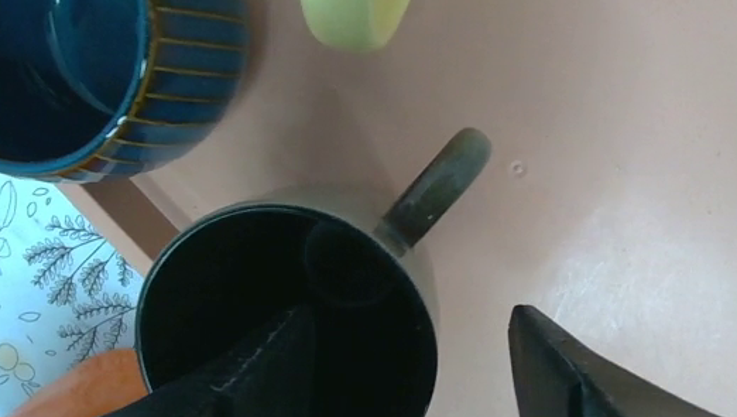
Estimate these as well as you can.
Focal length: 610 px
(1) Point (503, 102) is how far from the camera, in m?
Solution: 0.199 metres
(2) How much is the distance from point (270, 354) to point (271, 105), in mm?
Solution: 120 millimetres
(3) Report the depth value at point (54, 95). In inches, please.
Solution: 7.9 inches
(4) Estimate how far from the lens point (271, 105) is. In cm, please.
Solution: 21.3 centimetres
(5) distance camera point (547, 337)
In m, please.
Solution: 0.115 metres
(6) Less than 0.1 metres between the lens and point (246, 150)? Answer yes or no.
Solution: no
